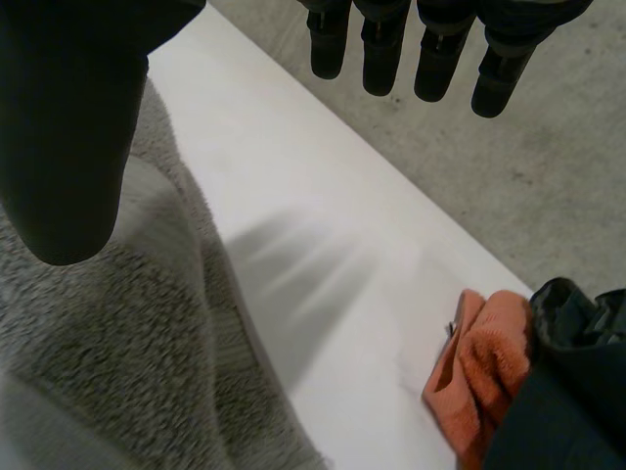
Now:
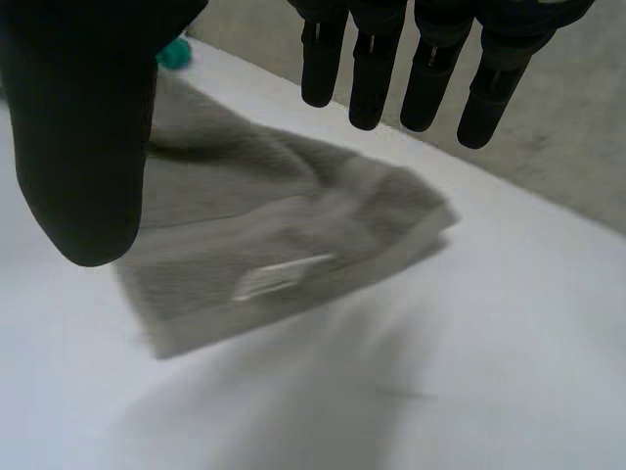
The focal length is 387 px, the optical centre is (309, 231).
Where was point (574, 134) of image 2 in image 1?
[425, 103]
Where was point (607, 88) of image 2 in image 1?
[460, 65]
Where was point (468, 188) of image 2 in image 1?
[313, 129]
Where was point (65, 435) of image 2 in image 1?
out of view
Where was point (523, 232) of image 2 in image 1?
[345, 179]
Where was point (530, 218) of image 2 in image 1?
[361, 171]
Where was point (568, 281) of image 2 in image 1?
[360, 228]
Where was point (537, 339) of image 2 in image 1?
[288, 265]
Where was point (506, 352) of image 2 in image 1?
[242, 268]
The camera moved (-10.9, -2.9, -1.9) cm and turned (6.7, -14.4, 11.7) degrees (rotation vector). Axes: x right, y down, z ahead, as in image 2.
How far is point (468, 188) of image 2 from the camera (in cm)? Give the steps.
Same point in image 1: (313, 129)
Lens distortion: small
Corrected for the turn = (313, 129) rotated by (-6.7, 14.4, -11.7) degrees = (394, 165)
Shift in x = 394 - 468 = -74 px
Pixels from centre = 394 - 309 = 85 px
Depth = (focal length * move right - pixels from centre * move ahead) / shift = (387 * (-10.9) - 85 * (-1.9)) / (-74) = (-4218.3 - (-161.5)) / (-74) = -4056.8 / (-74) = 54.8 cm
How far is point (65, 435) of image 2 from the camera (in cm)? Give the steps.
Same point in image 1: out of view, so can't triangulate
Depth by eye: about 16.0 cm
